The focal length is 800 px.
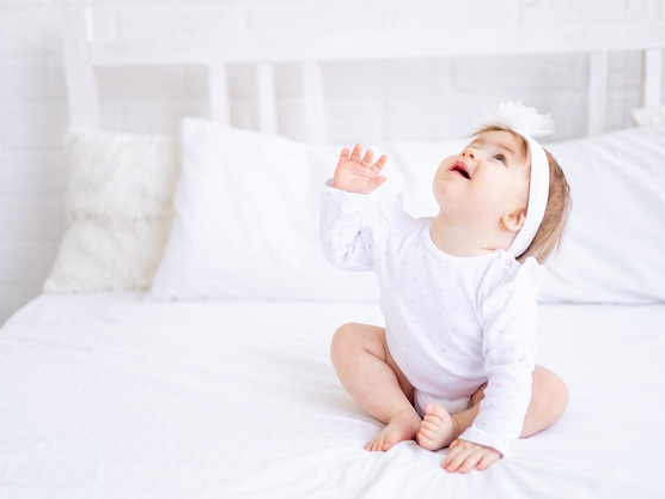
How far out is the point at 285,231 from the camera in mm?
1468

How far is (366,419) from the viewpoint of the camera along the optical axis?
1018 millimetres

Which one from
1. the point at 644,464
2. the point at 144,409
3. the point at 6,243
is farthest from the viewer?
the point at 6,243

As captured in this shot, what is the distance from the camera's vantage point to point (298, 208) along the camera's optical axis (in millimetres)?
1478

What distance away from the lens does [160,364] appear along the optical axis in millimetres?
1197

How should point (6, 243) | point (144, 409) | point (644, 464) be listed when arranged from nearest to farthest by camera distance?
point (644, 464), point (144, 409), point (6, 243)

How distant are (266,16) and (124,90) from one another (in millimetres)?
373

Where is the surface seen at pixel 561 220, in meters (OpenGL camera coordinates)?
(0.29, 0.04, -1.00)

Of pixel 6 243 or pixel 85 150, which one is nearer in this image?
pixel 85 150

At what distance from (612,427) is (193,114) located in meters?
1.21

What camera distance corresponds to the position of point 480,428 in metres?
0.88

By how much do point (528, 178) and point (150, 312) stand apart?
761mm

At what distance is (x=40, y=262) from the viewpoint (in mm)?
1943

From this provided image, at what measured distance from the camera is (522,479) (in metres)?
0.82

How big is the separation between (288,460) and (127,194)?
0.82 meters

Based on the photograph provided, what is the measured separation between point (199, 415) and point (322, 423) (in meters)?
0.16

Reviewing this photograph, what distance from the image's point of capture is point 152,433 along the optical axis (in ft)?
3.20

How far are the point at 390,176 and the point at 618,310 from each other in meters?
0.46

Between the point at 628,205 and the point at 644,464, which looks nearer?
the point at 644,464

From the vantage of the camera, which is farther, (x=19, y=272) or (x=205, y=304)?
(x=19, y=272)

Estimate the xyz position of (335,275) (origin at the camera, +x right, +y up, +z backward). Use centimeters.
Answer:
(1, -5, -145)

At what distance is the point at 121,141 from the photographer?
160cm

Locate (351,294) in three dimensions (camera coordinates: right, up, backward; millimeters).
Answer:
(34, -83, -1447)
